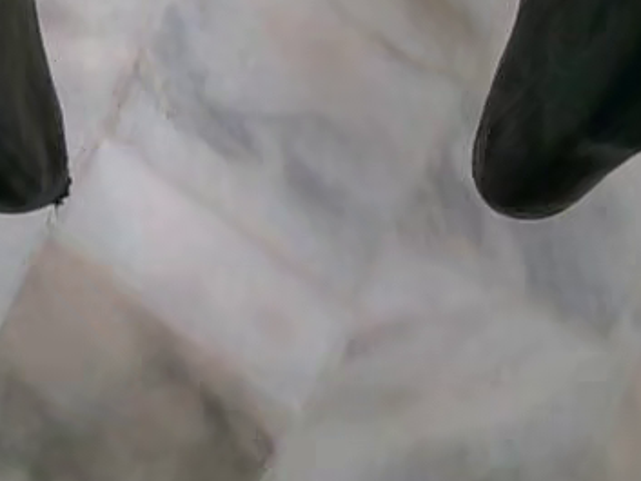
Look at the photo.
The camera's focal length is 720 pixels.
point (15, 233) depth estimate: 23.9 inches
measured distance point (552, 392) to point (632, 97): 28.4 inches
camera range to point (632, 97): 2.8 inches
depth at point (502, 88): 3.8 inches
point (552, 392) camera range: 29.3 inches
